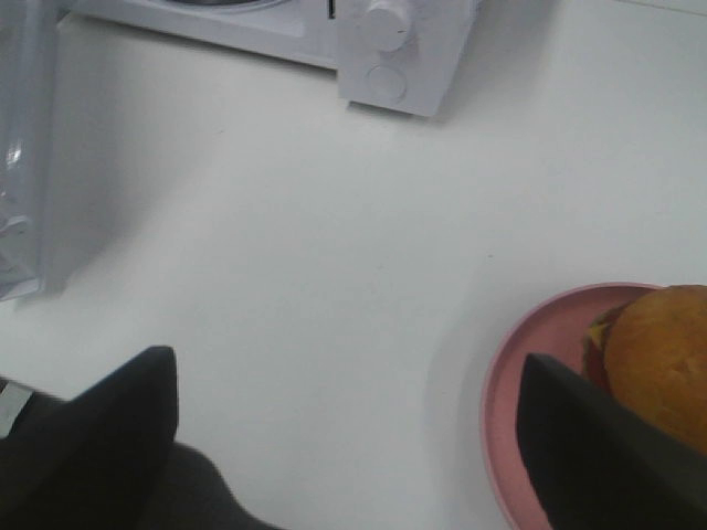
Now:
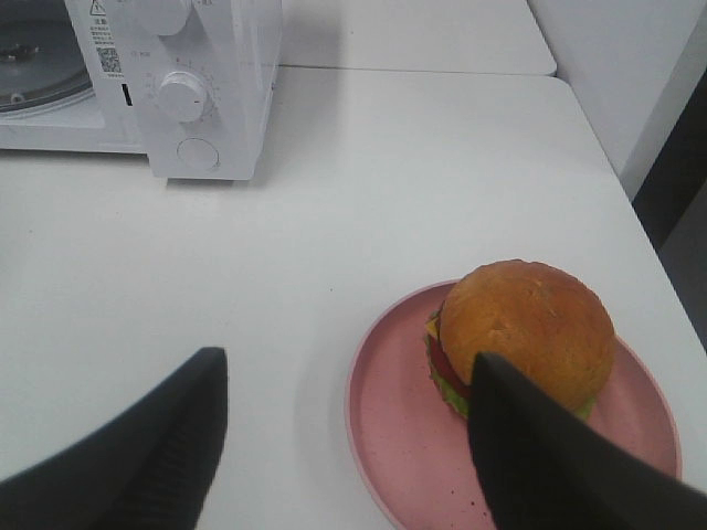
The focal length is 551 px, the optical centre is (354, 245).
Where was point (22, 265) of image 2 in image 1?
[211, 161]
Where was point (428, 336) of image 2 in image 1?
[589, 340]
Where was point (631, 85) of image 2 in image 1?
out of view
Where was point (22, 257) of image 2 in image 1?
[212, 154]
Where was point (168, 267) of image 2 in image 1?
[336, 193]
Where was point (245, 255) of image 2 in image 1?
[411, 197]
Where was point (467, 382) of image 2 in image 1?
[624, 411]
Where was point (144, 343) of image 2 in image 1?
[304, 265]
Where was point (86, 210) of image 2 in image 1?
[272, 117]
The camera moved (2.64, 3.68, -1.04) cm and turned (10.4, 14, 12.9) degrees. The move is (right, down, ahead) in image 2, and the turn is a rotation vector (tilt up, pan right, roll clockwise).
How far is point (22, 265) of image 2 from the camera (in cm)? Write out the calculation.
In image 1: (211, 161)
Lens distortion: small
With the camera's turn undone = (211, 161) rotated by (-10.4, -14, -12.9) degrees = (51, 311)
Parallax in y = 311 - 265 = 46 px
Pixels from centre = 311 - 245 = 66 px
Depth = (focal length · move down - pixels from centre · move ahead) / parallax = (551 · 3.68 - 66 · (-1.04)) / 46 = (2027.68 - (-68.64)) / 46 = 2096.32 / 46 = 45.6 cm
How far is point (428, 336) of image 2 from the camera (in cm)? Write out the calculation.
In image 1: (589, 340)
Lens distortion: small
With the camera's turn undone = (589, 340) rotated by (-10.4, -14, -12.9) degrees = (474, 396)
Parallax in y = 396 - 336 = 60 px
Pixels from centre = 396 - 245 = 151 px
Depth = (focal length · move down - pixels from centre · move ahead) / parallax = (551 · 3.68 - 151 · (-1.04)) / 60 = (2027.68 - (-157.04)) / 60 = 2184.72 / 60 = 36.4 cm
